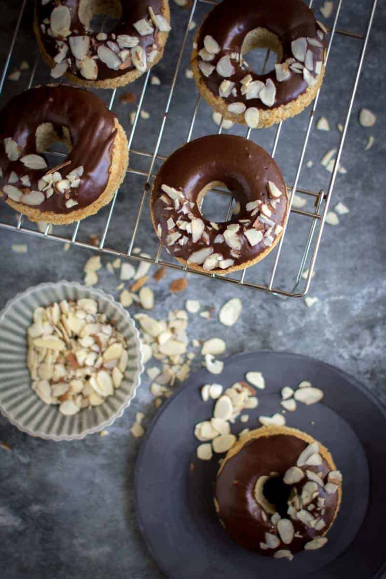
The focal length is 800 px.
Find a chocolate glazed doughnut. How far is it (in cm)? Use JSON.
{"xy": [247, 209], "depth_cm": 45.5}
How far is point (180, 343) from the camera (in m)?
0.553
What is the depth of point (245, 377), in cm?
54.5
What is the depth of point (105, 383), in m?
0.529
